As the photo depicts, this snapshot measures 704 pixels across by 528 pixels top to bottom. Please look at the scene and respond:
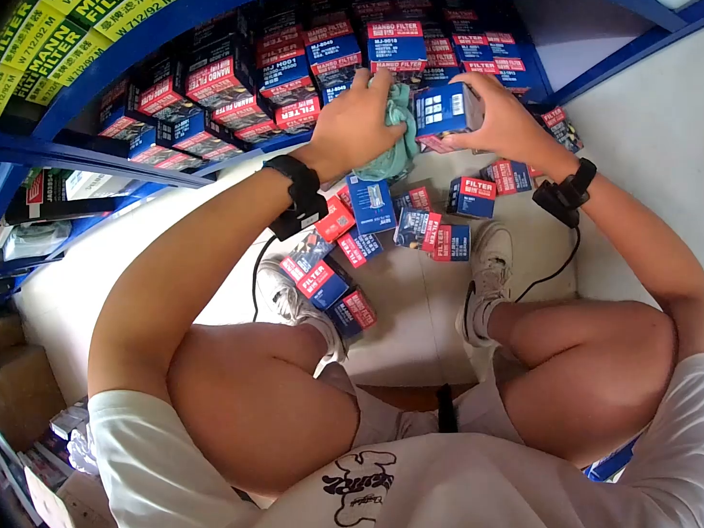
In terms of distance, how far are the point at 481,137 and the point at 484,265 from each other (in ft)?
1.16

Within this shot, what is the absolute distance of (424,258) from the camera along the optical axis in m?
0.67

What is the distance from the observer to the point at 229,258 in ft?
0.78

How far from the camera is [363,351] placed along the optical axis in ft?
2.31

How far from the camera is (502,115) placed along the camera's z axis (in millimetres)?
269

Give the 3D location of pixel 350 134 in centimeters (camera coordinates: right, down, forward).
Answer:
(-0.4, -13.5, 29.0)

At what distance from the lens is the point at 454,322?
679 millimetres

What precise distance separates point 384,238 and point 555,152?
45.5 centimetres

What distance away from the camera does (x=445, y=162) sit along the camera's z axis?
0.62 metres

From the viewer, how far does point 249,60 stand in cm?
36.6

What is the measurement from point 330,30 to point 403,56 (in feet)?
0.43

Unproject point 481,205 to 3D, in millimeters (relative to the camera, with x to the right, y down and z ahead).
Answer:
(259, -120, 545)

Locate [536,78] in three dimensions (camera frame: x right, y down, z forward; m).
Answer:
(0.406, -0.430, 0.477)

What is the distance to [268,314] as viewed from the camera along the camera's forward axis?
0.63 m

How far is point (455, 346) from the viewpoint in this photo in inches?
27.34

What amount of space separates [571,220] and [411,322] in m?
0.46
